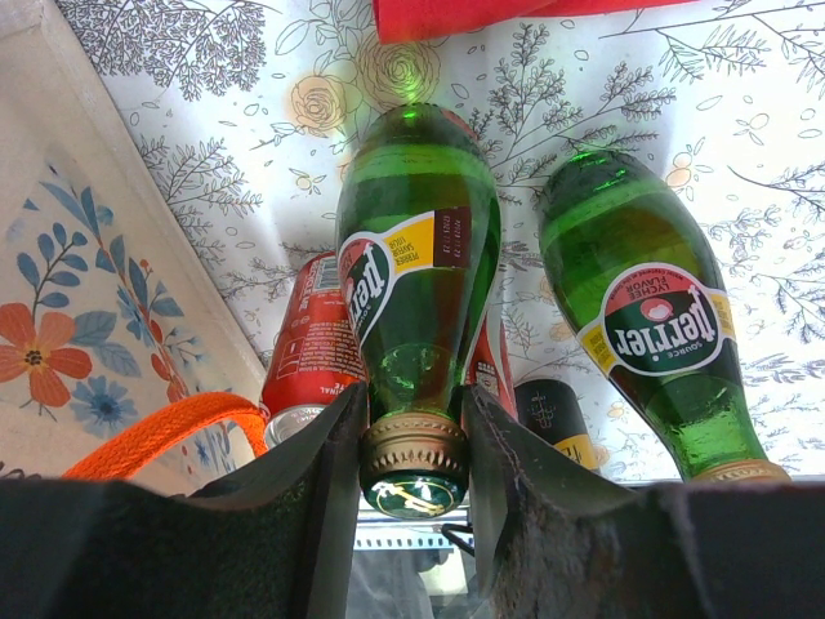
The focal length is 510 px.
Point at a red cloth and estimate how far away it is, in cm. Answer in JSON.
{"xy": [405, 19], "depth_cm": 20.4}
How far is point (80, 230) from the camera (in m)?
0.230
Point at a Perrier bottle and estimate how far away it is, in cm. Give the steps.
Position in the image: (419, 219)
Opposite edges: (349, 311), (481, 311)
Size in pixels = 481 - 349 = 132 px
Physical size ≈ 4.3 cm
Distance = focal length * physical size / size in pixels = 510 * 4.3 / 132 = 16.6 cm
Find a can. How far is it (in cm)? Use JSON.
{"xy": [316, 360], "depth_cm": 23.0}
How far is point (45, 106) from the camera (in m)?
0.230
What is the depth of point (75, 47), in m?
0.226
